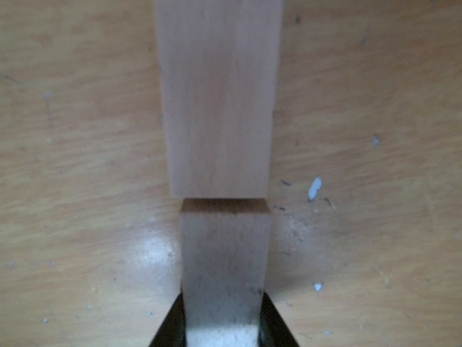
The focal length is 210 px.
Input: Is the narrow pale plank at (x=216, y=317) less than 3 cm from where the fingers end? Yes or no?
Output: Yes
